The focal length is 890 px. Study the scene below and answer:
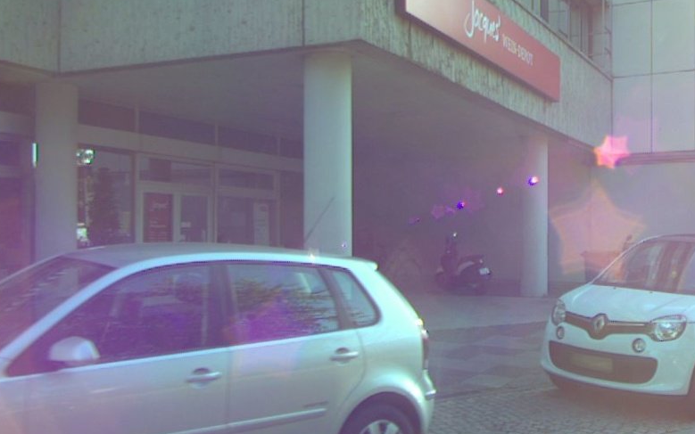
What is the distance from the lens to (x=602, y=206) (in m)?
23.6

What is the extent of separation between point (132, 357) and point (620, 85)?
20349 mm

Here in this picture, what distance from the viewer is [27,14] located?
39.4 ft

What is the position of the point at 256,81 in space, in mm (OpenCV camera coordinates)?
(-1361, -1968, 13372)

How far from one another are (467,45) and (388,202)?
1410 centimetres

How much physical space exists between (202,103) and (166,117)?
1.29 metres

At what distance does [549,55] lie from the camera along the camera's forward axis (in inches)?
674

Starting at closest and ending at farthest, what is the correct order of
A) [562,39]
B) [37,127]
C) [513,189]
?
[37,127] < [562,39] < [513,189]

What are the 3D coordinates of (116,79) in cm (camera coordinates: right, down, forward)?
(-343, -197, 1329)

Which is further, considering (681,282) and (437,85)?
(437,85)

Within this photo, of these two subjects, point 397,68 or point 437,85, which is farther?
point 437,85

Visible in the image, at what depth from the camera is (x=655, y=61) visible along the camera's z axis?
23055 mm

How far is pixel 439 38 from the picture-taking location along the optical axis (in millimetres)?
12468

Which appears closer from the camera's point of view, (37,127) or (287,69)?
(287,69)

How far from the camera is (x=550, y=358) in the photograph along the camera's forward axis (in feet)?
27.3

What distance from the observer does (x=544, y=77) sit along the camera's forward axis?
16.8 m

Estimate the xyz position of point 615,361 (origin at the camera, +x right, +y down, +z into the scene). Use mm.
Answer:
(2343, 1216, 7675)

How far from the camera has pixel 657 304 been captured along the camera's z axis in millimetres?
7648

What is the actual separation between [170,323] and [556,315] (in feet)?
13.7

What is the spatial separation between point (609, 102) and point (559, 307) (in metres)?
15.9

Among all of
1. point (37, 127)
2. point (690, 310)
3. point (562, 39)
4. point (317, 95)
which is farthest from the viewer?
point (562, 39)

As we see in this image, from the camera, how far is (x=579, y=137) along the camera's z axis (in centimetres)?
2079

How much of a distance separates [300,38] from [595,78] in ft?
42.4
